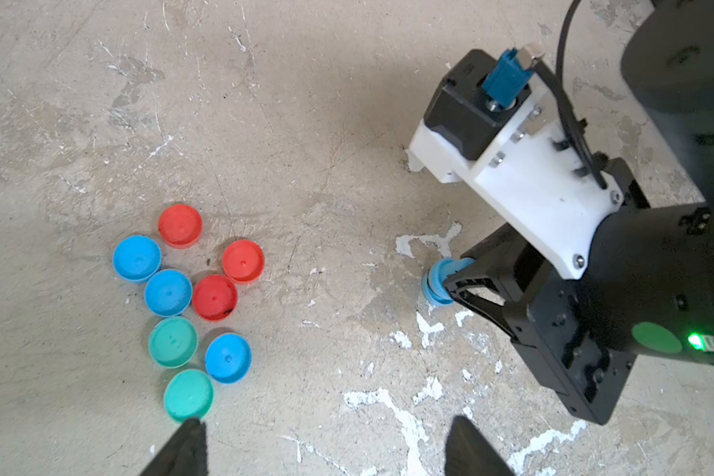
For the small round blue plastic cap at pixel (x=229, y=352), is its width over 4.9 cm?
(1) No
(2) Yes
1
